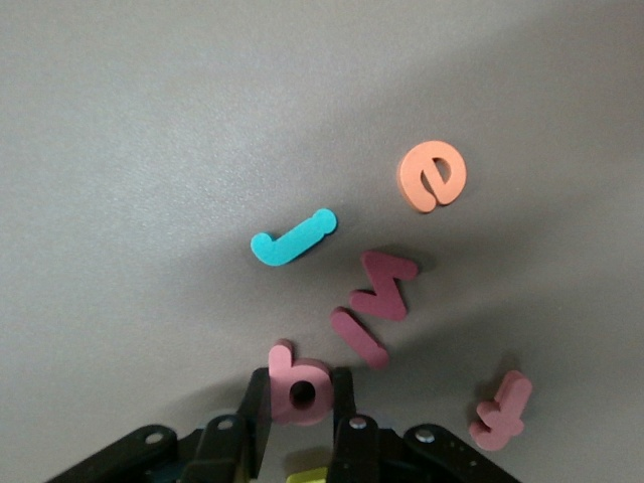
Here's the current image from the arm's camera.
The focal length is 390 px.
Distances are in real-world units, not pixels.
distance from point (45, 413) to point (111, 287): 5.7 centimeters
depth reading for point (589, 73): 15.4 centimeters
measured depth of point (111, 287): 15.1 centimeters
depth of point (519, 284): 16.0 centimeters
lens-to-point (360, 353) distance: 15.2 centimeters
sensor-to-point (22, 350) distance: 15.1 centimeters
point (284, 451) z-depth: 16.0 centimeters
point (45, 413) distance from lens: 15.4 centimeters
